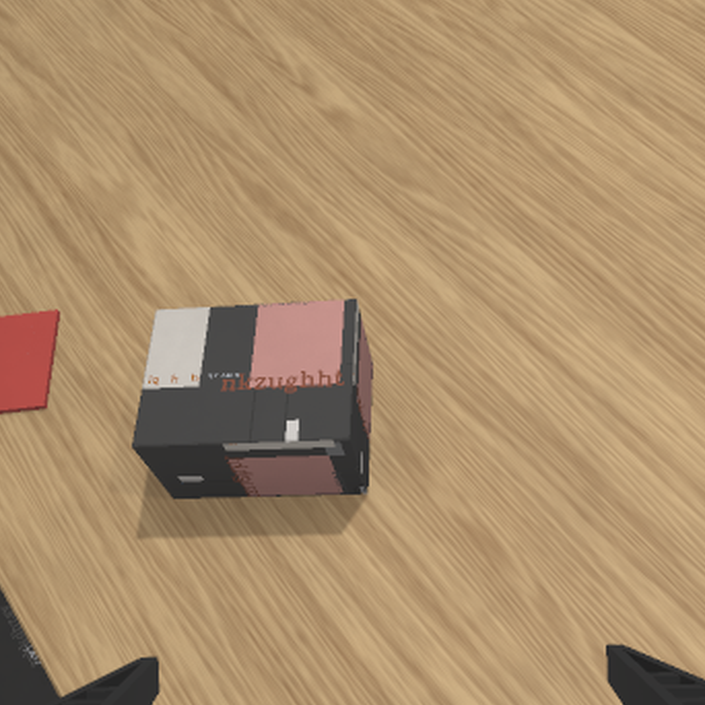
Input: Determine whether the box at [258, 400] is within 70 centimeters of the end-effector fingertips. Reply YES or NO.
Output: YES
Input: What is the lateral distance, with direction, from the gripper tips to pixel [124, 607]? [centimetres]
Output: I'd say 13.0 centimeters to the left.
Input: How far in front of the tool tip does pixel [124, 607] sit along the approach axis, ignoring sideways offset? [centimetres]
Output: Around 31.1 centimeters forward.
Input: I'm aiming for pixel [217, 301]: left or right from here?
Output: Left, no doubt.
